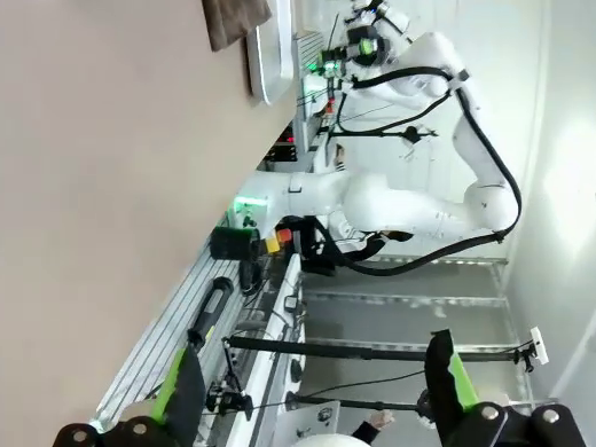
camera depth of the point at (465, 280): 403 cm.
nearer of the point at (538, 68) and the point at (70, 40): The point at (70, 40).
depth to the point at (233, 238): 95 cm.
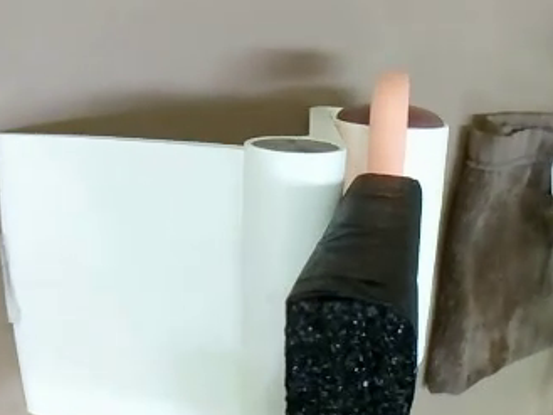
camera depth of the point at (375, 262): 10 cm.
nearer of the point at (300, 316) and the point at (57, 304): The point at (300, 316).
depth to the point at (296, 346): 9 cm.
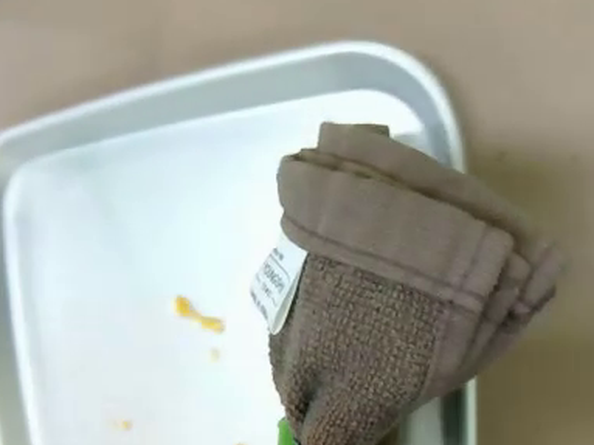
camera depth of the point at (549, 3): 23 cm.
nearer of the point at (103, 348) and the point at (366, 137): The point at (366, 137).
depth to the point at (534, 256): 11 cm.
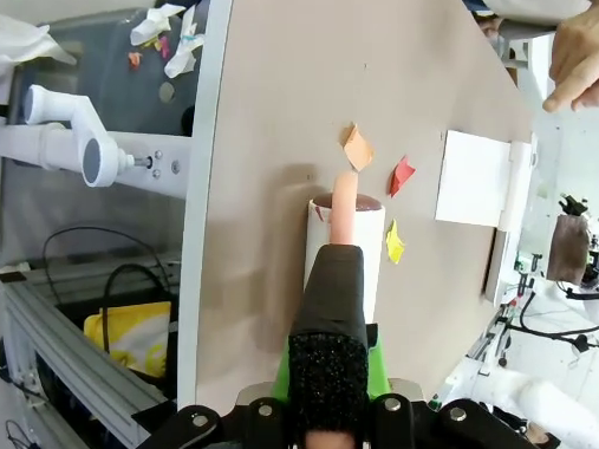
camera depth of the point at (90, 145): 30 cm.
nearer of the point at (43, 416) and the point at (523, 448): The point at (523, 448).
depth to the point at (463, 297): 69 cm.
